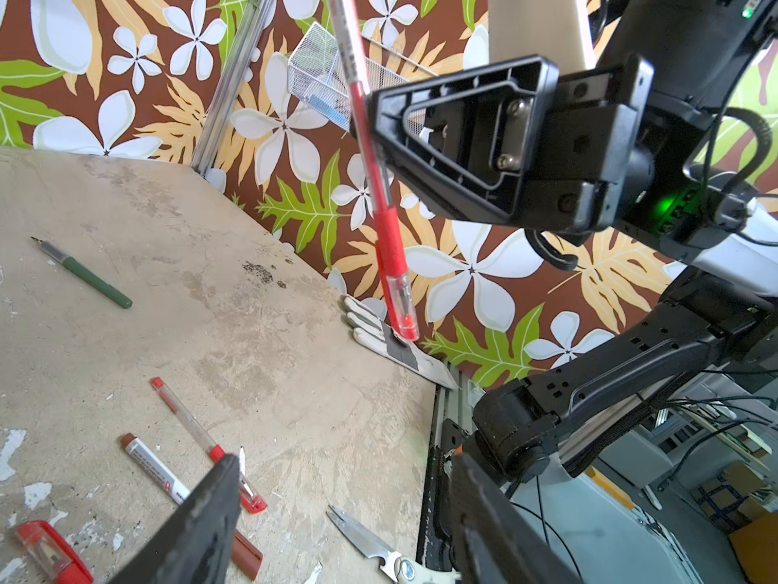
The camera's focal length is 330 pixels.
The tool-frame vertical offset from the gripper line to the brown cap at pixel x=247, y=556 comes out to 18.4 cm down.
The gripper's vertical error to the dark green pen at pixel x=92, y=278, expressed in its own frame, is 6.1 cm down.
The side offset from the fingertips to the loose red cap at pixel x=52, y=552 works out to 17.2 cm left.
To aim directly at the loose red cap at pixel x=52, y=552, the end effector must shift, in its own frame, down.
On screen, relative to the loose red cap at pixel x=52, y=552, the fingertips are higher.
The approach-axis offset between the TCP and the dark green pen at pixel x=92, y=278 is 25.6 cm.
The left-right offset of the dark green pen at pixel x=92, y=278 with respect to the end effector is 27.2 cm left.
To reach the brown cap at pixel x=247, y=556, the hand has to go left.
